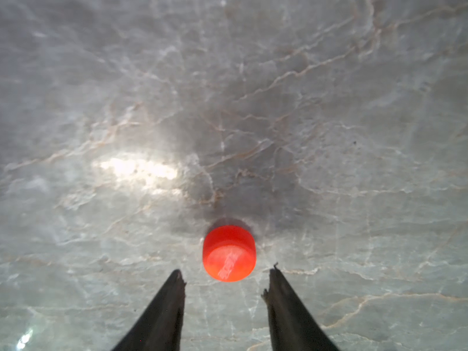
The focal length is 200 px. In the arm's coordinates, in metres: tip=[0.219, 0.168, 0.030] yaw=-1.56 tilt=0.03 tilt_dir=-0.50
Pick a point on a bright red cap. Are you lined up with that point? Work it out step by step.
Bright red cap: at (229, 253)
Going straight down, the gripper lands at: (225, 268)
Error right in the image ≈ 0.002 m
Error up in the image ≈ 0.008 m
Image right, in the arm's axes = (cos(yaw), sin(yaw)) = (cos(-1.56), sin(-1.56)) = (0.011, -1.000)
Image up, in the arm's axes = (-sin(yaw), cos(yaw)) = (1.000, 0.011)
Move = error right × image right + error up × image up = 0.002 × (0.011, -1.000) + 0.008 × (1.000, 0.011) = (0.008, -0.002) m
New position = tip + move = (0.219, 0.168) + (0.008, -0.002) = (0.227, 0.166) m
Distance to move = √(0.008² + (-0.002)²) = 0.008 m
Lined up (within 0.02 m)? 0.008 < 0.02, so yes
